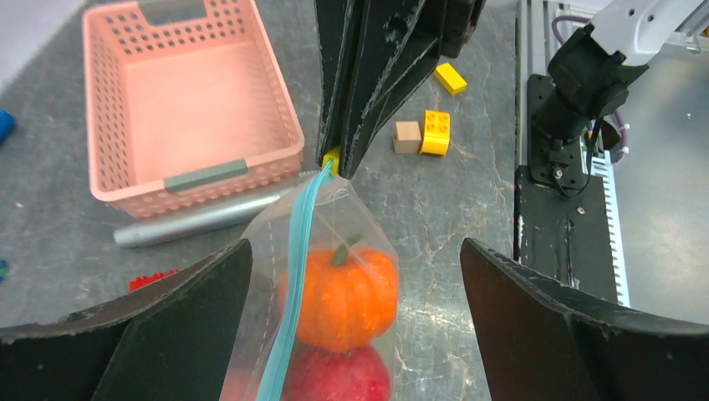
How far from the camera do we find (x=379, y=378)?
0.238m

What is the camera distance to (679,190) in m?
0.484

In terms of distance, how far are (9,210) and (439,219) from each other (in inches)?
19.66

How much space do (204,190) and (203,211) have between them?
0.024 m

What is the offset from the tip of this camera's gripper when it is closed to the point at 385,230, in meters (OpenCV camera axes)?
(0.032, 0.016, 0.281)

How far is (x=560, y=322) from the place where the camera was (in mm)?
76

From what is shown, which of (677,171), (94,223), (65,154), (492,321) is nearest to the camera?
(492,321)

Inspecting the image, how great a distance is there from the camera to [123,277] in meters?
0.385

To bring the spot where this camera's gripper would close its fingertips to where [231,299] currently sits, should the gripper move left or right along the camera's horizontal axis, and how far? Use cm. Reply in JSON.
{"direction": "left", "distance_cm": 4.2}

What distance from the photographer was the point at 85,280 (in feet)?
1.252

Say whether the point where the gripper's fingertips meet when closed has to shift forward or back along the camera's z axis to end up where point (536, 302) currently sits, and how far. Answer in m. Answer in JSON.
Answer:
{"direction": "back", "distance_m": 0.061}

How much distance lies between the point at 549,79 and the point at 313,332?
1.742ft

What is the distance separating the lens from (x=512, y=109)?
533 mm

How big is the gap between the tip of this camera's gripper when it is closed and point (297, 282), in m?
0.032

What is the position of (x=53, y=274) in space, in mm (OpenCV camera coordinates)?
(-328, 78, 382)

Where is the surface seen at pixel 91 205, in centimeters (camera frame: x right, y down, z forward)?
(-31.5, 0.5, 42.0)

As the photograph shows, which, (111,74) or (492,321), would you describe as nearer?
(492,321)

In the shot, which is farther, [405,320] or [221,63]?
[221,63]

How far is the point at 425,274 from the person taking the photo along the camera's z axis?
0.409 meters

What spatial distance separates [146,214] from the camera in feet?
1.287

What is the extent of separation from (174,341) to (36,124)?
55.1 cm

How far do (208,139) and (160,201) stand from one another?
4.84 inches

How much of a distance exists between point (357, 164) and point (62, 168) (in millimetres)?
447

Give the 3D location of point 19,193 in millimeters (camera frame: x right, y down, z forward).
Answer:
(-401, -10, 422)

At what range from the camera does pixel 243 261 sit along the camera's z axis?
5.38 inches

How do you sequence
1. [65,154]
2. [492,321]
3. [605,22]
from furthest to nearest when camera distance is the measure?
[65,154]
[605,22]
[492,321]
